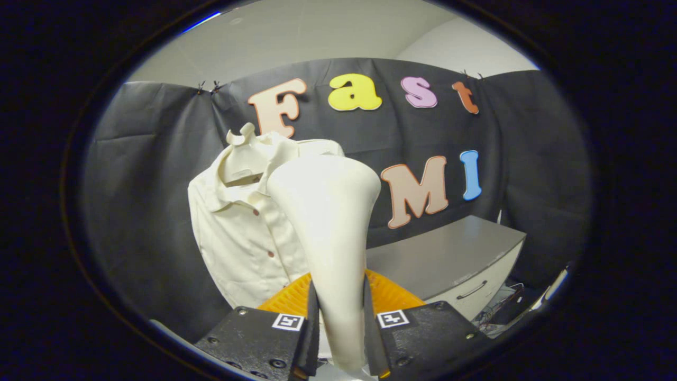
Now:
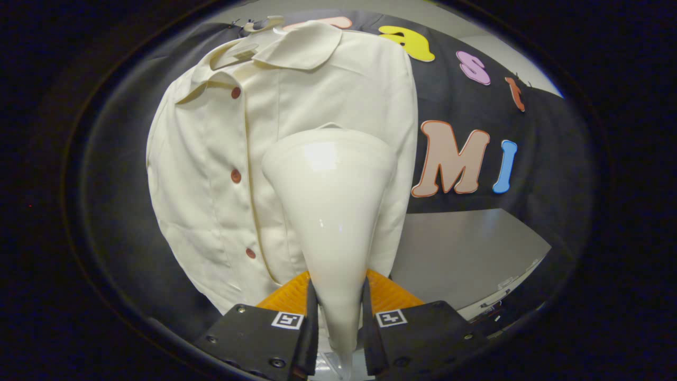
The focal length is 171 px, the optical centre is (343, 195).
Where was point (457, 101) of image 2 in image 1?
[408, 138]
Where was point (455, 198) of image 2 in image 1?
[429, 218]
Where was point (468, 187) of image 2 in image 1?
[438, 206]
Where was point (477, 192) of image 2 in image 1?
[449, 207]
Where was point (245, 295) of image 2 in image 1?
hidden
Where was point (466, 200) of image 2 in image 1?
[441, 216]
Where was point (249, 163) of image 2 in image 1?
[277, 241]
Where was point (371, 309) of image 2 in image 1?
on the gripper
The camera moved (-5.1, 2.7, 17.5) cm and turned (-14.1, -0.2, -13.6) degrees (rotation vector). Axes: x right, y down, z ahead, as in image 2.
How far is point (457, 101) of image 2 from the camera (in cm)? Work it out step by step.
Match in image 1: (408, 138)
Lens distortion: too large to triangulate
Depth by eye ≈ 40.9 cm
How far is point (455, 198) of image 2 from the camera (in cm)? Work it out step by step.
Match in image 1: (429, 218)
Lens distortion: too large to triangulate
Depth by eye ≈ 56.0 cm
